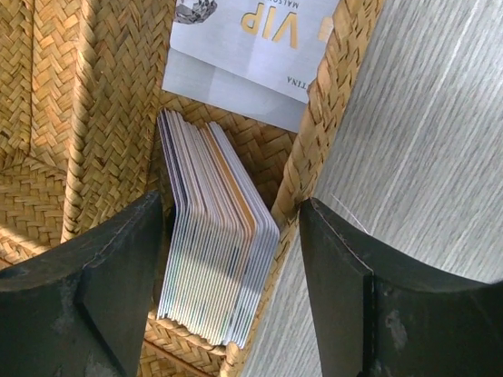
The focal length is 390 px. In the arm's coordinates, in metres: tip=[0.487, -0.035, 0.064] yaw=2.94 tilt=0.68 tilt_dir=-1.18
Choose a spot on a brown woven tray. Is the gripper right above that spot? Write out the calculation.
Brown woven tray: pixel (10, 33)
Where the gripper would land: (230, 206)
Gap right in the picture: about -0.136 m
Gap up in the picture: about 0.061 m
Picture right, in the arm's axes = (cos(yaw), sin(yaw)) = (cos(2.94), sin(2.94)) = (-0.980, 0.200)
Picture up, in the arm's axes = (-sin(yaw), cos(yaw)) = (-0.200, -0.980)
Move = gap right * picture right + gap up * picture up = -0.136 * (-0.980, 0.200) + 0.061 * (-0.200, -0.980) = (0.121, -0.087) m
New position = tip + move = (0.487, -0.035) + (0.121, -0.087) = (0.608, -0.122) m
Length of the move = sqrt(0.121^2 + (-0.087)^2) = 0.149 m
Lined up (within 0.02 m)? 0.149 >= 0.02, so no
